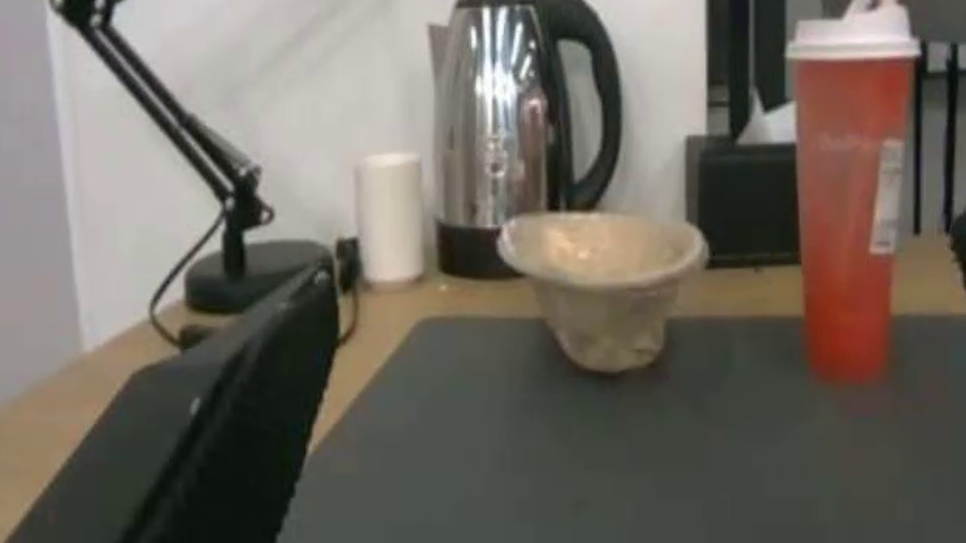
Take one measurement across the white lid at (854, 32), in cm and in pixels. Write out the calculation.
Actual size: about 7.2 cm
Opposite edges: (796, 35), (911, 30)
Size in the image = sqrt((911 - 796)^2 + (35 - 30)^2) = 115 px
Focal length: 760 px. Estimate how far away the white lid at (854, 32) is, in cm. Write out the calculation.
Depth = focal length * actual size / size in the image = 760 * 7.2 / 115 = 47.6 cm
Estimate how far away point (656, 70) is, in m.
0.901
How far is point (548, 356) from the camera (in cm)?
59.0
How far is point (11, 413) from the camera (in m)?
0.542
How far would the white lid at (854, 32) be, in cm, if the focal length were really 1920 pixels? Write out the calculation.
Depth = focal length * actual size / size in the image = 1920 * 7.2 / 115 = 120.2 cm
